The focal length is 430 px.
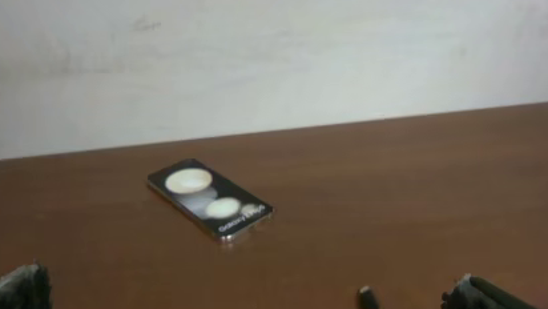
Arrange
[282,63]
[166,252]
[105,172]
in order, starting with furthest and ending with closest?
[282,63], [105,172], [166,252]

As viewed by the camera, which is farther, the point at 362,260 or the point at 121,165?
the point at 121,165

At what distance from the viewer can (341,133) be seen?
635 mm

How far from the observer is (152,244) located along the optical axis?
16.89 inches

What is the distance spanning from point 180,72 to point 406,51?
326mm

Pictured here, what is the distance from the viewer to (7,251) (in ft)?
1.395

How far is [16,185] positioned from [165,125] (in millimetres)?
207

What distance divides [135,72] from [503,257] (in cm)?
48.1

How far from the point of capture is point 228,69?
0.599 m

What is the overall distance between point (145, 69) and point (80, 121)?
12.1 cm

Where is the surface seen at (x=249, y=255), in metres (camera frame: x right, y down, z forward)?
(-0.024, 0.095, 0.411)

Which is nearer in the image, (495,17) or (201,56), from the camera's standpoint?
(201,56)

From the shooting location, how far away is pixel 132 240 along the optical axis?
43.6cm

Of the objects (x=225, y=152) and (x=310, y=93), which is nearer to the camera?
(x=225, y=152)

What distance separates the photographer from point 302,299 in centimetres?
36.2

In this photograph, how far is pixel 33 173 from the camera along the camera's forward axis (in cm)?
56.3

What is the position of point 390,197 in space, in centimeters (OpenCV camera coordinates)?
(12.9, 4.8, 48.7)

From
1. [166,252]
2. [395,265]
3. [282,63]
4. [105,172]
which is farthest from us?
[282,63]

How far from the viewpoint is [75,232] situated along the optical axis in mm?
450

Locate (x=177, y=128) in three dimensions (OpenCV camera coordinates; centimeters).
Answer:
(-14.1, -3.8, 62.6)

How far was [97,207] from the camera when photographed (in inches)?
19.25

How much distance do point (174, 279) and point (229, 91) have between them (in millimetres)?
304

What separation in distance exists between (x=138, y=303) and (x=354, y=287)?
0.599ft
